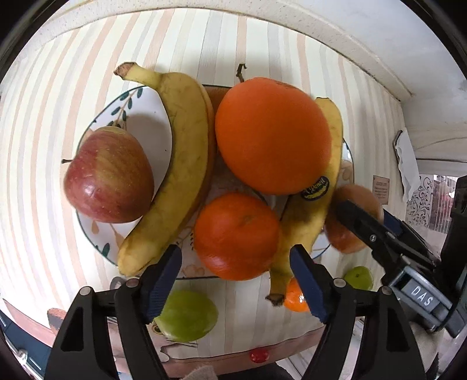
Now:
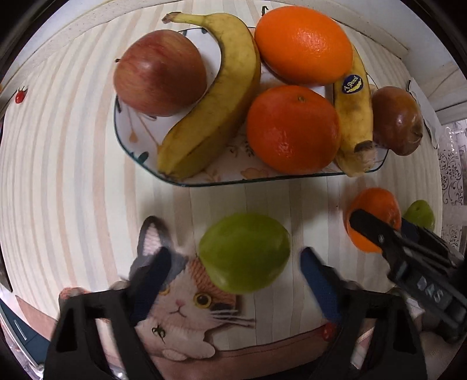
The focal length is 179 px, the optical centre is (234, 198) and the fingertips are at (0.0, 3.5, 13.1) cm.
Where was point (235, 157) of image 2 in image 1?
[180, 249]
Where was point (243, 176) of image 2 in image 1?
[183, 274]
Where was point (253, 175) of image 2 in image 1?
[192, 273]
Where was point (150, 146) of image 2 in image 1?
[110, 236]
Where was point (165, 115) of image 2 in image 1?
[118, 222]
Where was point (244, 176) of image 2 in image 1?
[184, 274]
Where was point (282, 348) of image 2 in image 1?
[218, 361]
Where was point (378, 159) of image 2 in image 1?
[320, 247]
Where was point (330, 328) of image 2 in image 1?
[257, 353]
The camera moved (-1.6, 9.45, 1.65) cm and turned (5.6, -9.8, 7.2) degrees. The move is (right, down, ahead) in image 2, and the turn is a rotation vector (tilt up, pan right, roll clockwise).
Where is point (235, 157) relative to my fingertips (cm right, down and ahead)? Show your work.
Match in image 1: (180, 249)
Lens distortion: small
Without the rotation = (180, 249) rotated by (-5.6, 9.8, -7.2) degrees = (219, 271)
Shift in y = 271 - 157 = 114 px
Pixels from centre = 271 - 198 = 73 px
Depth = (focal length * move down - pixels from centre * move ahead) / shift = (179 * 9.45 - 73 * 1.65) / 114 = (1691.55 - 120.45) / 114 = 1571.1 / 114 = 13.8 cm
Right of the camera = (x - centre x) * depth / focal length = (235 - 234) * 13.8 / 179 = 0.1 cm
Down from the camera = (y - centre y) * depth / focal length = (157 - 198) * 13.8 / 179 = -3.2 cm
From the fingertips = (right, down, depth) - fingertips = (0.1, -3.2, 13.8) - (0.0, 3.5, 13.1) = (0.1, -6.7, 0.7) cm
Would the fingertips close on that exact spot? no
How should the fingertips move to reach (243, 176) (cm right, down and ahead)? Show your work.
Match in image 1: (183, 274)
Lens distortion: too large to triangulate
Depth ~ 11.8 cm
Right of the camera = (x - centre x) * depth / focal length = (243 - 234) * 11.8 / 179 = 0.6 cm
Down from the camera = (y - centre y) * depth / focal length = (176 - 198) * 11.8 / 179 = -1.5 cm
From the fingertips = (right, down, depth) - fingertips = (0.6, -1.5, 11.8) - (0.0, 3.5, 13.1) = (0.6, -5.0, -1.3) cm
Would the fingertips close on that exact spot? no
